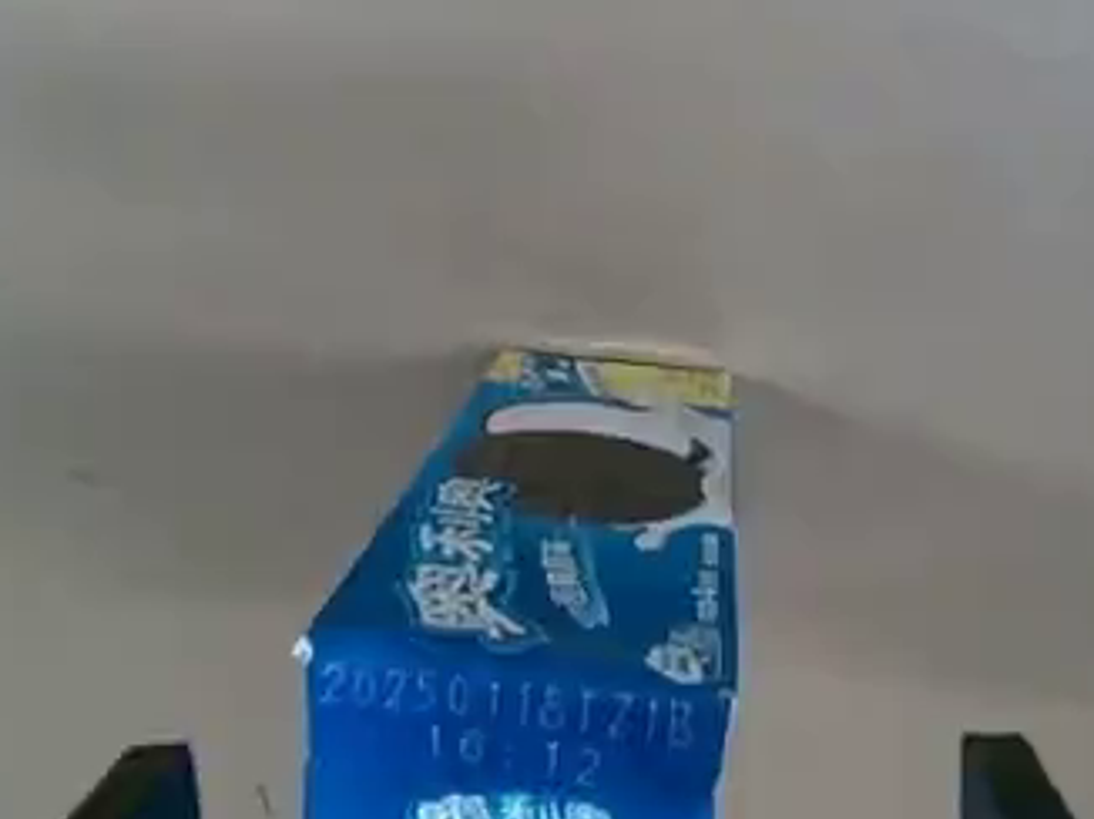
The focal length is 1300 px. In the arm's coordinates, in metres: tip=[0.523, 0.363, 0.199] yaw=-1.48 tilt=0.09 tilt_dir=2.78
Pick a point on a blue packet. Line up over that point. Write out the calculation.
Blue packet: at (518, 659)
Spot straight below the gripper: (615, 610)
Gap right in the image ~ -0.012 m
Gap up in the image ~ -0.001 m
Image right, in the arm's axes = (cos(yaw), sin(yaw)) = (cos(-1.48), sin(-1.48)) = (0.091, -0.996)
Image up, in the arm's axes = (-sin(yaw), cos(yaw)) = (0.996, 0.091)
Move = gap right * image right + gap up * image up = -0.012 * (0.091, -0.996) + (-0.001) * (0.996, 0.091) = (-0.002, 0.012) m
Target = tip + move = (0.523, 0.363) + (-0.002, 0.012) = (0.521, 0.375) m
Distance to move = sqrt((-0.002)**2 + 0.012**2) = 0.012 m
Lined up before moving (within 0.02 m)? 0.012 < 0.02, so yes
